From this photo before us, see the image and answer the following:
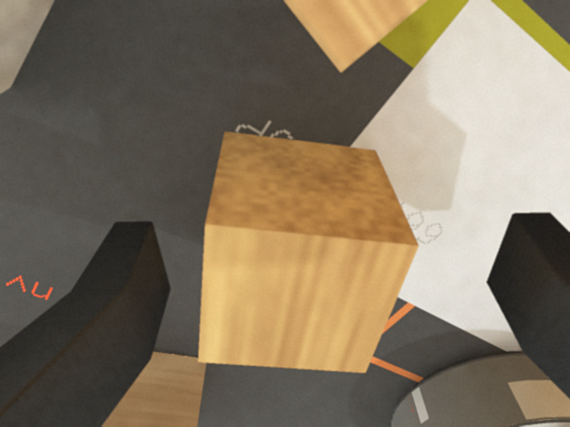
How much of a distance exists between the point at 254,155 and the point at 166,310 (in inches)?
2.95

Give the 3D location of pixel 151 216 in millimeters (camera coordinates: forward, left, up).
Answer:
(125, 39, -1)

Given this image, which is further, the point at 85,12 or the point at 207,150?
the point at 207,150

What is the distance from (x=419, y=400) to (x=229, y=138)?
0.129 meters

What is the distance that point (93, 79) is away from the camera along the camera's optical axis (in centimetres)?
10.2

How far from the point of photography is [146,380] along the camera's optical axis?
0.150m

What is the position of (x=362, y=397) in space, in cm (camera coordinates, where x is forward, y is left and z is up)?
(18.2, -3.3, -7.9)

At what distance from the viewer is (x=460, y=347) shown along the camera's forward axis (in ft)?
0.540

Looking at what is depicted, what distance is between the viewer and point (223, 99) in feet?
0.346

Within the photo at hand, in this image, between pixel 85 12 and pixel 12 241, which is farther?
pixel 12 241

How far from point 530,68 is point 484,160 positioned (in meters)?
0.025

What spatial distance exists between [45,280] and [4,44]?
82mm

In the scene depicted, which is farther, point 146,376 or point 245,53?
point 146,376

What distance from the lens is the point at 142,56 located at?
3.90 inches

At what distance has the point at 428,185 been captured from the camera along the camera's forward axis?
12.2 cm

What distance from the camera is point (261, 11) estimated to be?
9.4 cm

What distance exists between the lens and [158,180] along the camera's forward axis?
0.387 feet
